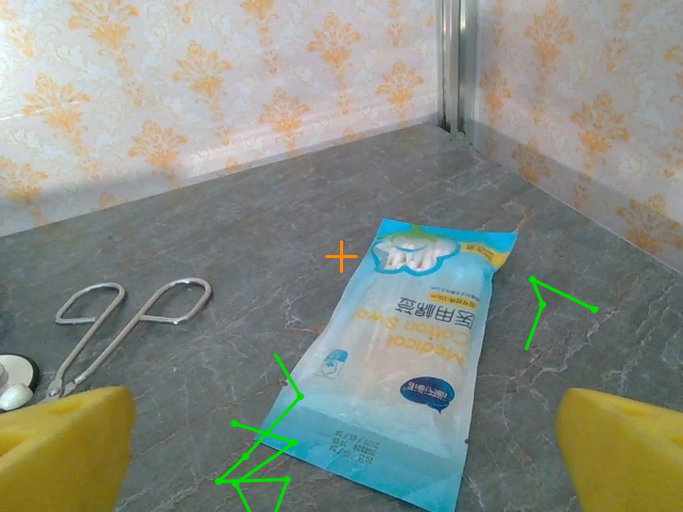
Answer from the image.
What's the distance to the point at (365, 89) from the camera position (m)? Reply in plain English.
The point at (365, 89) sits about 0.485 meters away.
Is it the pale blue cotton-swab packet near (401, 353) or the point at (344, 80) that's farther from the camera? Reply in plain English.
The point at (344, 80) is more distant.
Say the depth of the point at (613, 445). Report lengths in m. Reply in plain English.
I'd say 0.075 meters.
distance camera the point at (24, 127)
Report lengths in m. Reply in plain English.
0.400 meters from the camera.
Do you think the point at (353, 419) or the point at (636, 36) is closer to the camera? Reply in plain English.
The point at (353, 419).
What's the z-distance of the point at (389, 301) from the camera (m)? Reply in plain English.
Close to 0.238 meters.
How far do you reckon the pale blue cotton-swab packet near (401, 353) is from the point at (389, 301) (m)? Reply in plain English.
Straight line: 0.036 meters.
